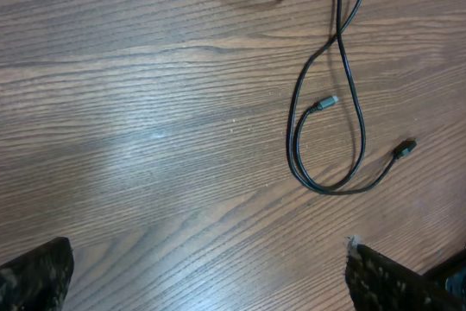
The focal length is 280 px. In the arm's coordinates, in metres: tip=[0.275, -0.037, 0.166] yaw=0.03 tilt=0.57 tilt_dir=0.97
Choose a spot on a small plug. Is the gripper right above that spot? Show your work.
Small plug: pixel (406, 147)
Where the gripper would land: (144, 190)
Offset right in the picture ≈ 0.347 m
Offset up in the picture ≈ 0.046 m
Picture right, in the arm's axes = (cos(yaw), sin(yaw)) = (cos(0.03), sin(0.03)) = (1.000, 0.030)
Picture up, in the arm's axes = (-sin(yaw), cos(yaw)) = (-0.030, 1.000)
Move = offset right * picture right + offset up * picture up = 0.347 * (1.000, 0.030) + 0.046 * (-0.030, 1.000) = (0.346, 0.056) m
Goal = tip + move = (0.275, -0.037) + (0.346, 0.056) = (0.621, 0.019) m
Length of the move = sqrt(0.346^2 + 0.056^2) = 0.351 m
Lined up (within 0.02 m)? 0.351 >= 0.02, so no
